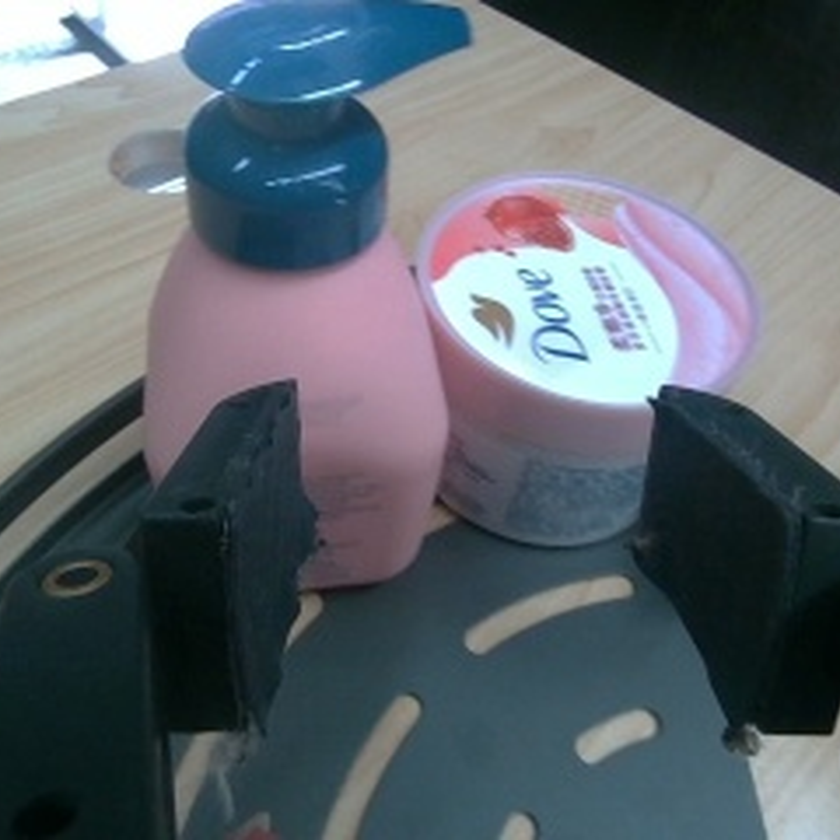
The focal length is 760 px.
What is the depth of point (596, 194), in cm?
23.6
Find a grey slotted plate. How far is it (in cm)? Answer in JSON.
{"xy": [484, 778], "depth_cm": 19.5}
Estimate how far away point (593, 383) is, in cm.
18.7
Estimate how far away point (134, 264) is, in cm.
30.3
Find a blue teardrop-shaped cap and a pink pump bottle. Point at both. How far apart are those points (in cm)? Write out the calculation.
Blue teardrop-shaped cap: pixel (306, 50), depth ≈ 12.6 cm
Pink pump bottle: pixel (285, 299), depth ≈ 14.4 cm
Difference in the image plane ≈ 3.9 cm
Depth difference = 14.4 − 12.6 = 1.8 cm
Distance = √(difference in the image plane² + depth difference²) = √(3.9² + 1.8²) = 4.3 cm
